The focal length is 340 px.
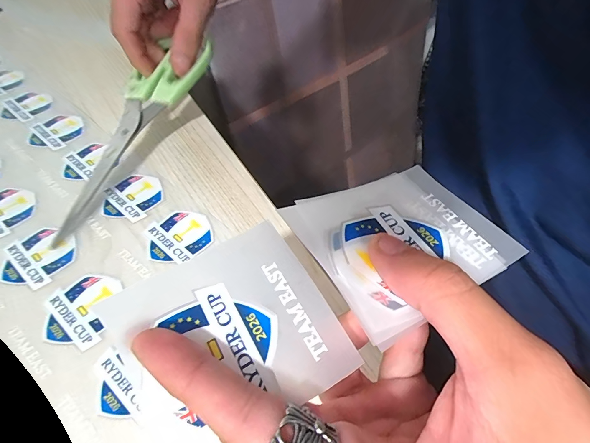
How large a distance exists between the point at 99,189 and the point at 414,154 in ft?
3.381

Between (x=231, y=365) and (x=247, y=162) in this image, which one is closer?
(x=231, y=365)

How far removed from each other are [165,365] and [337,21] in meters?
0.750

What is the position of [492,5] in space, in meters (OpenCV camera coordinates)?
(0.124, -0.136, 0.211)

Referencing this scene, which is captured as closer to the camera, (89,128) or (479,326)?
(479,326)

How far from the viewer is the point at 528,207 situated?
0.242 m

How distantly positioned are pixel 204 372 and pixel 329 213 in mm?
78

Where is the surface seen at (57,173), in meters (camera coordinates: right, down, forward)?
(-0.185, -0.037, 0.262)

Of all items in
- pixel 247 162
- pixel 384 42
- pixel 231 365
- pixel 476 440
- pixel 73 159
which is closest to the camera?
pixel 476 440

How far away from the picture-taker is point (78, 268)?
0.213 m

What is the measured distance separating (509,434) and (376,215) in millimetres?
86

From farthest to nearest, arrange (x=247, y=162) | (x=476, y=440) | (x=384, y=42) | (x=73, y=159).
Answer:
(x=384, y=42)
(x=247, y=162)
(x=73, y=159)
(x=476, y=440)

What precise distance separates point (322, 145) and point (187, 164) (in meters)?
0.583

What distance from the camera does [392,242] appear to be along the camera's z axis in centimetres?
12.3

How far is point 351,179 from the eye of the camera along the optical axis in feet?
2.969

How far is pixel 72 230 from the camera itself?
0.756 ft

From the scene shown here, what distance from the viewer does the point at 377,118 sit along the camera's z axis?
34.79 inches

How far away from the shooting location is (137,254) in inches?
8.69

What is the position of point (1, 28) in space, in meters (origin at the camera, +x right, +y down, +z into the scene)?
(-0.416, -0.273, 0.475)

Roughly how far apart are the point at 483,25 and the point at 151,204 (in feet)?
0.844

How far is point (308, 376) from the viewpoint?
11.3 cm

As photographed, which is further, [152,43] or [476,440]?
[152,43]

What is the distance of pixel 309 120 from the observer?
76.5 centimetres
